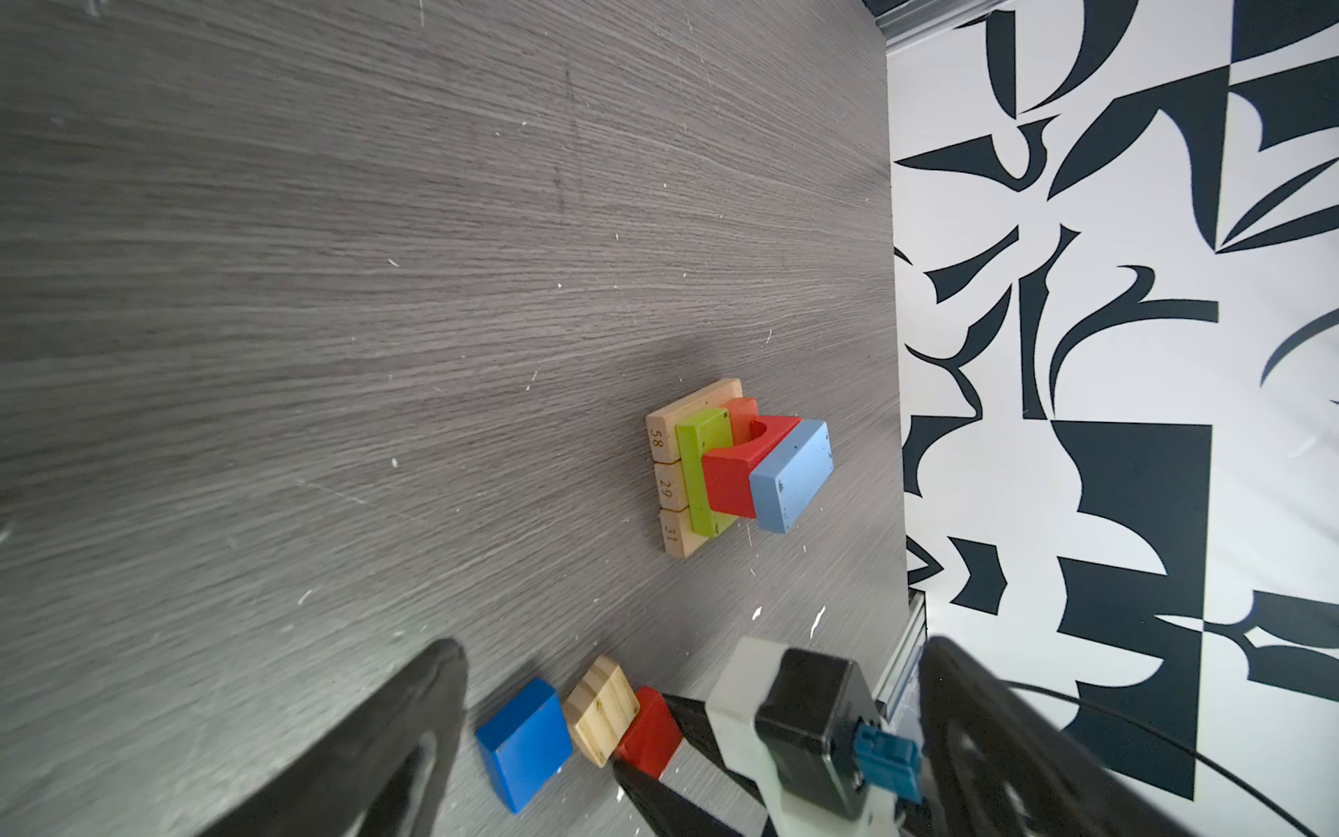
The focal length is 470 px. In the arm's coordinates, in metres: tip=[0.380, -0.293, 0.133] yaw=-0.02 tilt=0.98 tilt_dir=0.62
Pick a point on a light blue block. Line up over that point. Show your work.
Light blue block: at (790, 478)
Spot straight below the gripper: (432, 564)
Error right in the image ≈ 0.128 m
Error up in the image ≈ 0.023 m
Image right, in the arm's axes = (cos(yaw), sin(yaw)) = (cos(-0.02), sin(-0.02)) = (1.000, -0.020)
Image up, in the arm's axes = (-sin(yaw), cos(yaw)) = (0.020, 1.000)
Move = error right × image right + error up × image up = 0.128 × (1.000, -0.020) + 0.023 × (0.020, 1.000) = (0.128, 0.020) m
Goal = tip + move = (0.380, -0.293) + (0.128, 0.020) = (0.508, -0.273) m
Length of the move = √(0.128² + 0.020²) = 0.130 m
Lined up before the move (within 0.02 m)? 0.130 ≥ 0.02, so no
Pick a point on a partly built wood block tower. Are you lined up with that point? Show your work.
Partly built wood block tower: at (733, 462)
Spot straight below the gripper: (432, 564)
Error right in the image ≈ 0.116 m
Error up in the image ≈ 0.029 m
Image right, in the arm's axes = (cos(yaw), sin(yaw)) = (cos(-0.02), sin(-0.02)) = (1.000, -0.020)
Image up, in the arm's axes = (-sin(yaw), cos(yaw)) = (0.020, 1.000)
Move = error right × image right + error up × image up = 0.116 × (1.000, -0.020) + 0.029 × (0.020, 1.000) = (0.117, 0.027) m
Goal = tip + move = (0.380, -0.293) + (0.117, 0.027) = (0.497, -0.266) m
Length of the move = √(0.117² + 0.027²) = 0.120 m
Lined up (within 0.02 m)? 0.120 ≥ 0.02, so no
